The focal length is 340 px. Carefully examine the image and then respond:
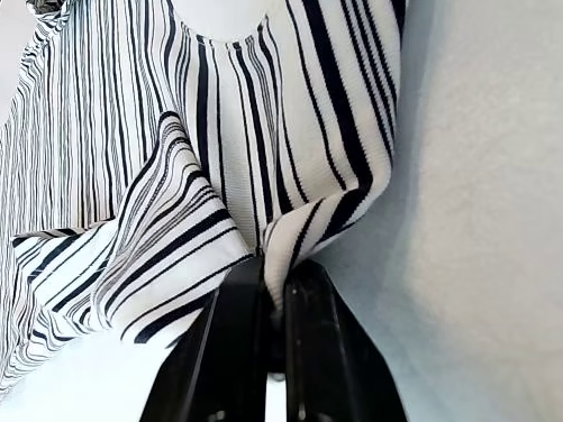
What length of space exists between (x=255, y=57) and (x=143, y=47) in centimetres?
9.8

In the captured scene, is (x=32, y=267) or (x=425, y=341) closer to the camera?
(x=425, y=341)

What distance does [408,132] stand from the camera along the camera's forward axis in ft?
0.290

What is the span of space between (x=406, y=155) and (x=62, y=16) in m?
0.343

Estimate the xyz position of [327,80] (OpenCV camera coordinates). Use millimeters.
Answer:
(12, -34, 95)

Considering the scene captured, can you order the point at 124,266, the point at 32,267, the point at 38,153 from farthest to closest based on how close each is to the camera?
1. the point at 38,153
2. the point at 32,267
3. the point at 124,266

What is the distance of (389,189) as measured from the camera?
3.46 inches

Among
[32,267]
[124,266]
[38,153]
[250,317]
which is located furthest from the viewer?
[38,153]

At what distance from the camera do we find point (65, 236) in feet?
0.546

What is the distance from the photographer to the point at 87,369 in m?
0.177

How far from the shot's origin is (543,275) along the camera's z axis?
67 mm

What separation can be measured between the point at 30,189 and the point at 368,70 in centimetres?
30.9

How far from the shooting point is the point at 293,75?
0.103 m

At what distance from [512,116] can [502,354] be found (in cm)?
5.2

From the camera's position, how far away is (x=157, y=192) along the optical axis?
0.424 feet

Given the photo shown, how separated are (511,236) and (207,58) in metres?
0.123

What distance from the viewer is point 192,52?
150 mm

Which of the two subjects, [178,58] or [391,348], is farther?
[178,58]

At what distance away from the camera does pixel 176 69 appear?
15.5 centimetres

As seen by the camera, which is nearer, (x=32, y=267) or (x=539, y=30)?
(x=539, y=30)

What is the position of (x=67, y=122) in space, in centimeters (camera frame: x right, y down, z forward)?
(-15.8, -6.4, 26.5)

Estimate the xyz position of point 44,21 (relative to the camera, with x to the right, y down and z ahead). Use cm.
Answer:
(-20.4, -16.2, 31.5)

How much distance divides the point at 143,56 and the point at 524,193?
0.599 feet
